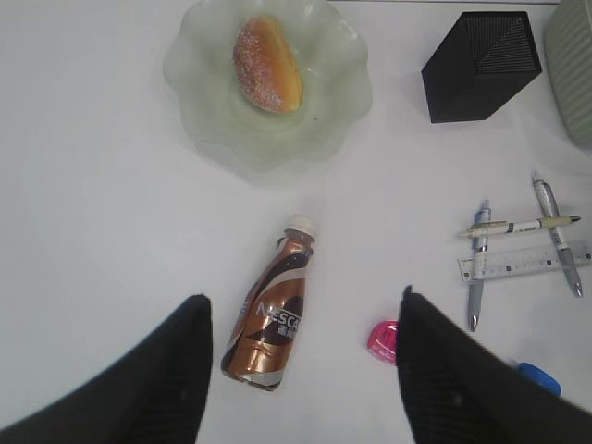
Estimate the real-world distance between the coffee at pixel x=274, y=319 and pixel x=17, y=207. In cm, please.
28.5

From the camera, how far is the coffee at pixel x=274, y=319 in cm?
41.0

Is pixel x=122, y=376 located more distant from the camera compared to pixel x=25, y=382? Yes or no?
no

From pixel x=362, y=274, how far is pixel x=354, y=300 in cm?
2.9

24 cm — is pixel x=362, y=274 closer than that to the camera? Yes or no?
no

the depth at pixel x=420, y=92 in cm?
55.8

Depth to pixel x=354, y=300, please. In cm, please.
48.1

